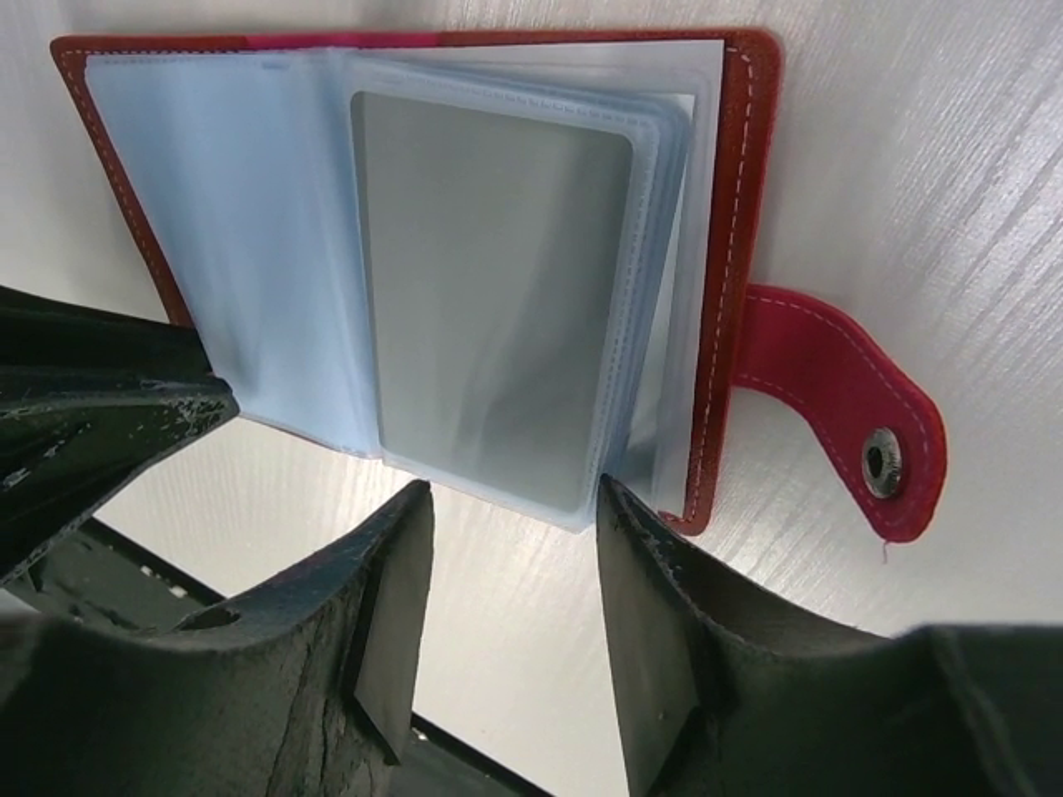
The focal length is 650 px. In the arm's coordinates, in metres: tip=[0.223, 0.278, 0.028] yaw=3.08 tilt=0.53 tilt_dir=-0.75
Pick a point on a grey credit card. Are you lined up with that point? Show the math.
Grey credit card: pixel (484, 299)
Where the gripper would land: (527, 475)
Gap right in the picture ≈ -0.010 m
Gap up in the picture ≈ 0.043 m
Picture right, in the arm's axes = (cos(yaw), sin(yaw)) = (cos(3.08), sin(3.08)) = (-0.998, 0.062)
Picture up, in the arm's axes = (-sin(yaw), cos(yaw)) = (-0.062, -0.998)
Move = gap right * picture right + gap up * picture up = -0.010 * (-0.998, 0.062) + 0.043 * (-0.062, -0.998) = (0.007, -0.044) m
New position = tip + move = (0.223, 0.278) + (0.007, -0.044) = (0.230, 0.234) m
Length of the move = sqrt(0.007^2 + (-0.044)^2) = 0.045 m
Lined up (within 0.02 m)? 0.045 >= 0.02, so no
